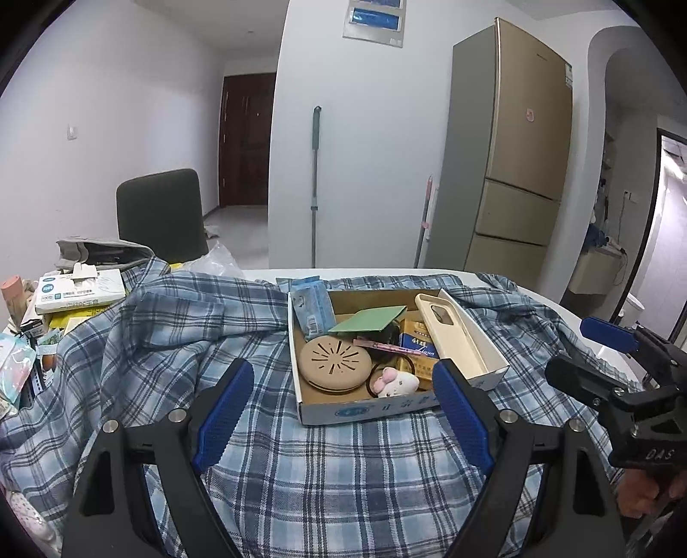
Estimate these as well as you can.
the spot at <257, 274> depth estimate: 18.5 inches
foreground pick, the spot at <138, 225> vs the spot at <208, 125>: the spot at <138, 225>
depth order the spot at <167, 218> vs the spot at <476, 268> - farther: the spot at <476, 268>
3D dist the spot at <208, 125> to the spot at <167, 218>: 117.9 inches
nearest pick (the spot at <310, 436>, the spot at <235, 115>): the spot at <310, 436>
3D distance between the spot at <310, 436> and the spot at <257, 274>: 13.0 inches
